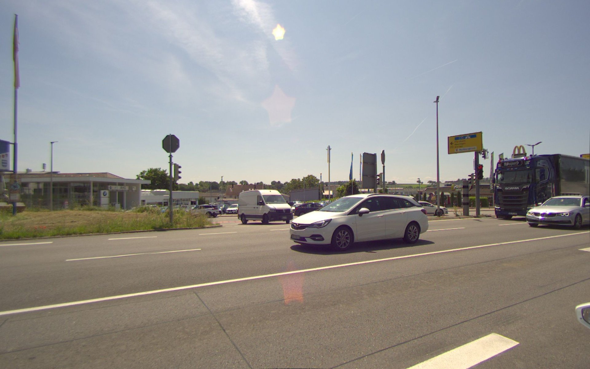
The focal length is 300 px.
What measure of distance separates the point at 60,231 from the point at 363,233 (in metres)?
10.8

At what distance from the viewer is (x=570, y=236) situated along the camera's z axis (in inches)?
390

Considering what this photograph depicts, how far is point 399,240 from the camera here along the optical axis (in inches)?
360

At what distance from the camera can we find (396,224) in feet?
29.2

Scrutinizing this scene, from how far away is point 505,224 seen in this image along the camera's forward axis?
47.7 feet

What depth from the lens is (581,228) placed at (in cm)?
1267

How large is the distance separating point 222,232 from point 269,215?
377 inches

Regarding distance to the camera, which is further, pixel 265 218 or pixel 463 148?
pixel 463 148

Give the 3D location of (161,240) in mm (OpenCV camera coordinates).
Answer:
(-4249, 1612, 9465)

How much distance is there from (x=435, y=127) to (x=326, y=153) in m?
36.3

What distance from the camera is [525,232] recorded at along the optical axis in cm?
1102

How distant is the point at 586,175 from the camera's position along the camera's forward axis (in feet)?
72.1

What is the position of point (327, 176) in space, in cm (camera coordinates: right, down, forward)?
(585, -203, 5920)

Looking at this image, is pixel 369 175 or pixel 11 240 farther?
pixel 369 175

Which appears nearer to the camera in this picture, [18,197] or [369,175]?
[18,197]

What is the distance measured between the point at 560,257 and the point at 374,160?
63.0 ft

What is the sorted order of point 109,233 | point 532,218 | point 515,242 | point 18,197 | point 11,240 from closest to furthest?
point 515,242 → point 11,240 → point 109,233 → point 532,218 → point 18,197

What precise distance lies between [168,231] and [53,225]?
5.44 metres

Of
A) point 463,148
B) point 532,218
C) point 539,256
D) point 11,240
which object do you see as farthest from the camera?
point 463,148

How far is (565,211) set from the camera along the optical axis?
13.9 metres

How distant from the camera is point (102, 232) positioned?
11.5m

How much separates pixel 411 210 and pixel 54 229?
1242 centimetres

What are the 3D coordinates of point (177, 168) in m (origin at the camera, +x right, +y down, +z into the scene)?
(-6.38, -0.94, 16.05)
